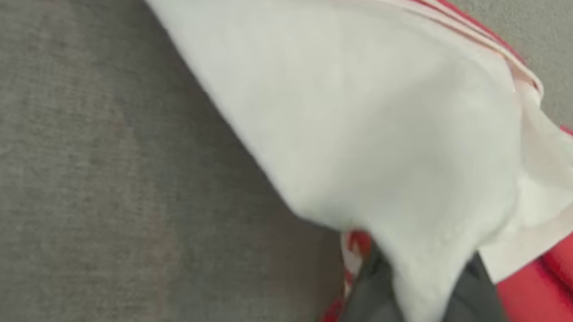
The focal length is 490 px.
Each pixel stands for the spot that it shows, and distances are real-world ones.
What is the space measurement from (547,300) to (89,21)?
15.8 centimetres

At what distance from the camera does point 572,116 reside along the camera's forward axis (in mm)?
256

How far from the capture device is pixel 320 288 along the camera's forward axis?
0.453ft

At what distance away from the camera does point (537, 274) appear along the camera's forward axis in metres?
0.152

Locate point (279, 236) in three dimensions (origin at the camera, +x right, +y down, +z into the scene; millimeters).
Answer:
(-2, 21, 134)

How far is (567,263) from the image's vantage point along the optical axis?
0.486 ft

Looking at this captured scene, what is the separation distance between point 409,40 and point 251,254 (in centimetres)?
6.8

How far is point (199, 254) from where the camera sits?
0.122m

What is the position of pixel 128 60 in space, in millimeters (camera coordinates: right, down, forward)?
(-35, -23, 123)

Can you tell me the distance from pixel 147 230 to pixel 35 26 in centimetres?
4.8

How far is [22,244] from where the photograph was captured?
0.105 m

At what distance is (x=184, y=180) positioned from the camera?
124 millimetres

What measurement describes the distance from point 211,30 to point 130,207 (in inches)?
1.68

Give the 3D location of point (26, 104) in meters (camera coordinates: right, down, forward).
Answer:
(-0.051, -0.011, 0.110)

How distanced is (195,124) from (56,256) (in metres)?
0.042

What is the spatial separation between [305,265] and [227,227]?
25mm

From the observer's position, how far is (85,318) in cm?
10.8

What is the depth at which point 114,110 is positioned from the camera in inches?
4.67
